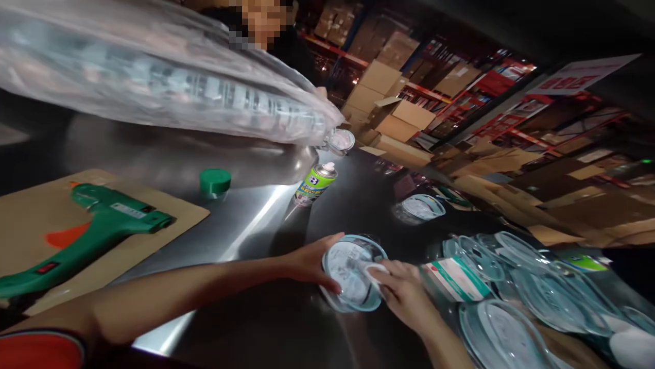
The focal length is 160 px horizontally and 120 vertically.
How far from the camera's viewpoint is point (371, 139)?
2.280 m

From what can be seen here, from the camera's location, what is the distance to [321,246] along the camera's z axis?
12.45 inches

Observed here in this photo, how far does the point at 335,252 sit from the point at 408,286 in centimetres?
15.5

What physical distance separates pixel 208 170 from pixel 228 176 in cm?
4.5

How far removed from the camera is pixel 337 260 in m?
0.362

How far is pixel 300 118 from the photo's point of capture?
19.96 inches

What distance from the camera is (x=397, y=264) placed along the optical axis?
316 mm

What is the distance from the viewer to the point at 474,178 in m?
1.643

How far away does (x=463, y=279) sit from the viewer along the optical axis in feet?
1.413

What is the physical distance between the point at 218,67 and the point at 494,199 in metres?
1.961

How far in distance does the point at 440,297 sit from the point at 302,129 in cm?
73.2

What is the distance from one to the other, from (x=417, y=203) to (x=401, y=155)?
1.267 meters

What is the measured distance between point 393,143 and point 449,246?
163.4 cm

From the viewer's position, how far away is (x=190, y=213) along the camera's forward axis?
1.000 ft

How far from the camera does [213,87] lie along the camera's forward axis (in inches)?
14.55

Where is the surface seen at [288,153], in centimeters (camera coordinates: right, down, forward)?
(-18.1, -18.3, 71.2)

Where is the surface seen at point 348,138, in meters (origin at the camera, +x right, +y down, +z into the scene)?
(0.110, -0.331, 0.890)

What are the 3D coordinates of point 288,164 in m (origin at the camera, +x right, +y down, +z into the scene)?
(-0.181, -0.123, 0.721)
